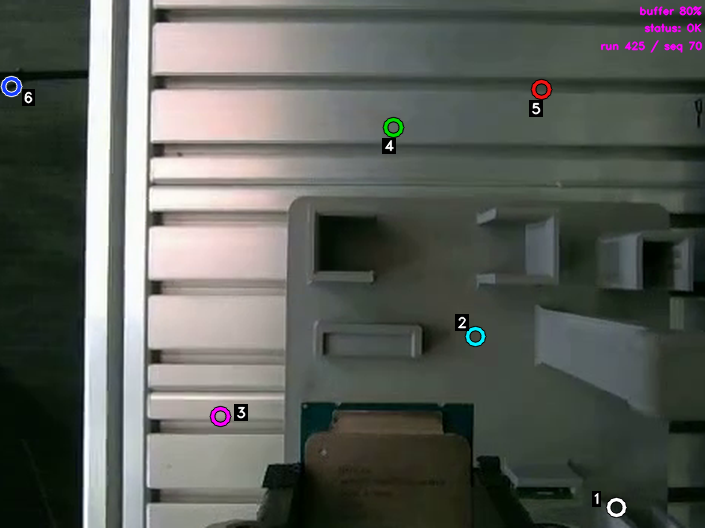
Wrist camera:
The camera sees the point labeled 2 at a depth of 33.9 cm.
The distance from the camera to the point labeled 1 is 34.0 cm.
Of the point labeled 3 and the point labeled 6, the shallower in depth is the point labeled 3.
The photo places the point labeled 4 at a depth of 34.7 cm.
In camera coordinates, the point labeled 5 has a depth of 34.9 cm.
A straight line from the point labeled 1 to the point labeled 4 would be 25.1 cm long.
